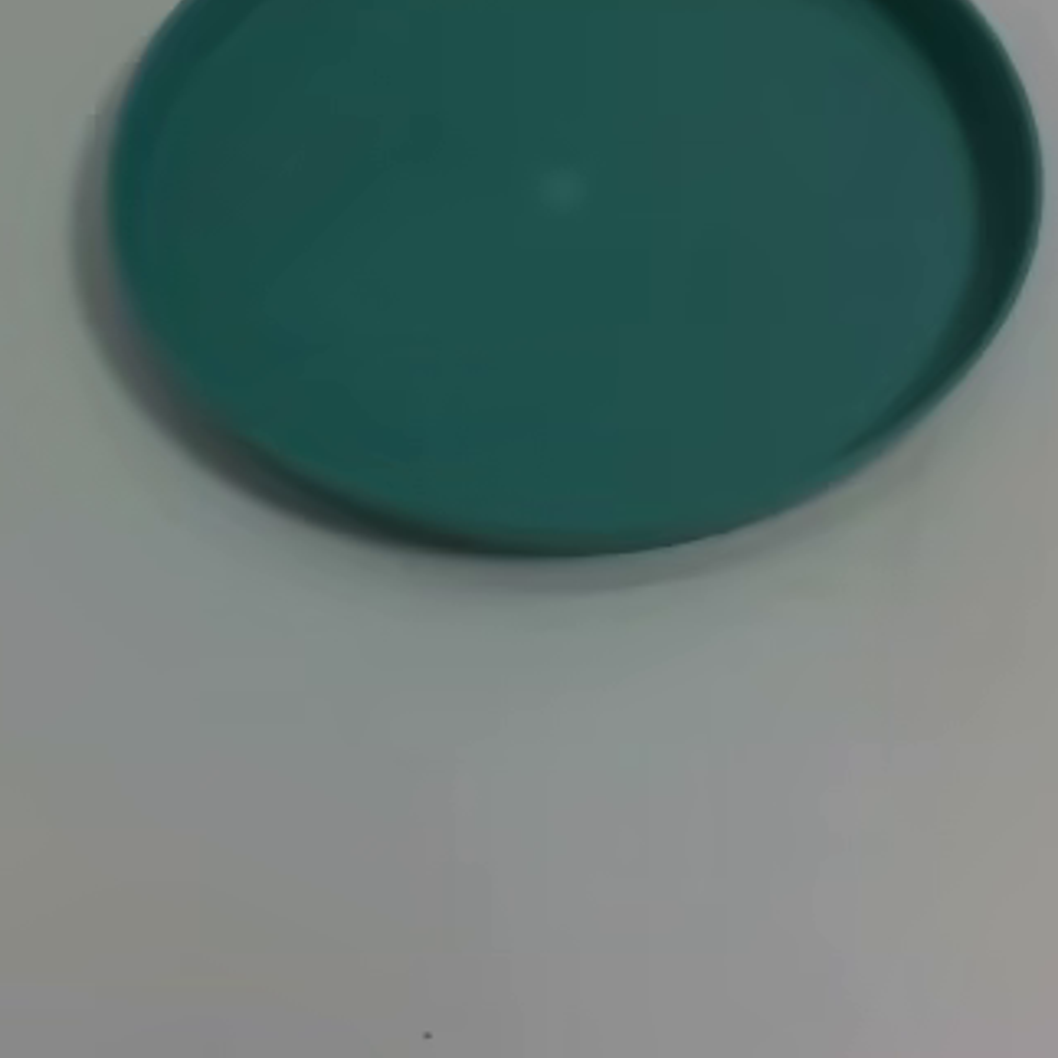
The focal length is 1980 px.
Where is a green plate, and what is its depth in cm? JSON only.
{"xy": [574, 191], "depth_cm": 50.3}
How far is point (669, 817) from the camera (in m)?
0.398
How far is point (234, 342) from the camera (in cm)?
47.4
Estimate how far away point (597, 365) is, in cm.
46.7
